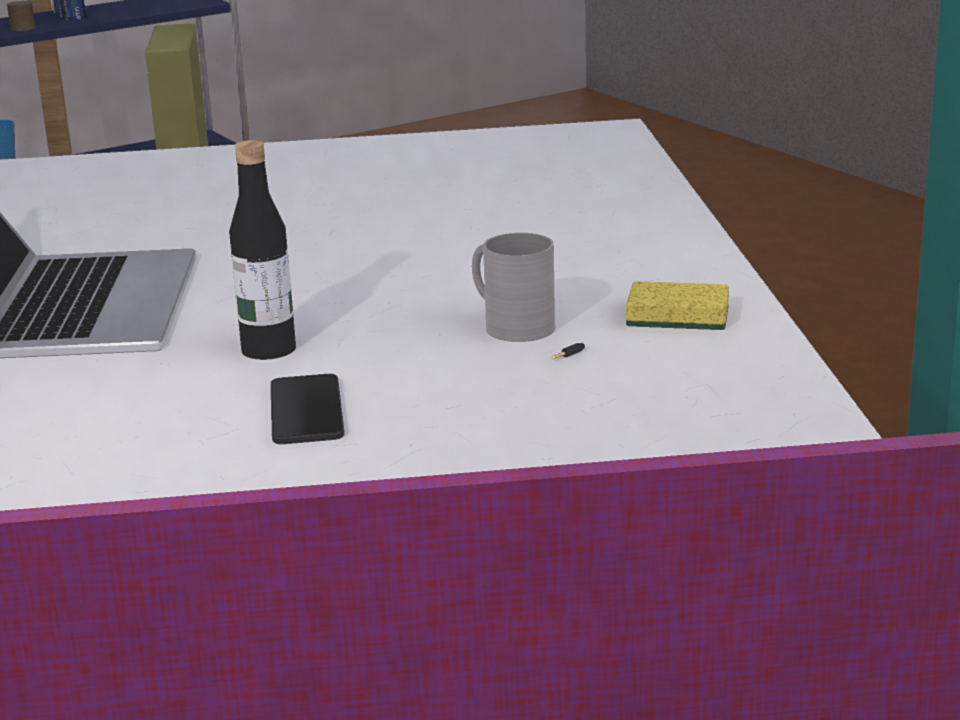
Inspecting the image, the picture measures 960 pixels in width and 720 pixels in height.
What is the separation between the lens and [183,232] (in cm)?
215.9

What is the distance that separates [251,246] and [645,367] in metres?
0.431

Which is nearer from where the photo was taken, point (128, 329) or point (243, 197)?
point (243, 197)

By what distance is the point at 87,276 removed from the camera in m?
1.983

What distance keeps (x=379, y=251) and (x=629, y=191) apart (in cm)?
39.4

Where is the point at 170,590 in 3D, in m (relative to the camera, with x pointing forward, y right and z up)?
(1.224, -0.232, -0.173)

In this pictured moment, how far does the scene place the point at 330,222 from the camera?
217.5 centimetres

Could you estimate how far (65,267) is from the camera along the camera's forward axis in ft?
6.603

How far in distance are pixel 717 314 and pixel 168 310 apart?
2.042 ft

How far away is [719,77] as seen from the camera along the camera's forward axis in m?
5.399

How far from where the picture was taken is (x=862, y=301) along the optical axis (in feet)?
13.232

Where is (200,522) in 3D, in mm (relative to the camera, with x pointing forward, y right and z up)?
(1204, -206, -120)

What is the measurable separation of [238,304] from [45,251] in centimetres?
47.8

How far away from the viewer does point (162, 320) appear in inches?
72.54

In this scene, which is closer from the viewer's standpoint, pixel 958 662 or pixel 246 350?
pixel 958 662

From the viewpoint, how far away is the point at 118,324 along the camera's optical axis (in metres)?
1.836

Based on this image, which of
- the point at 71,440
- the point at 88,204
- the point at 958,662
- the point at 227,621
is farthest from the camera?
the point at 88,204
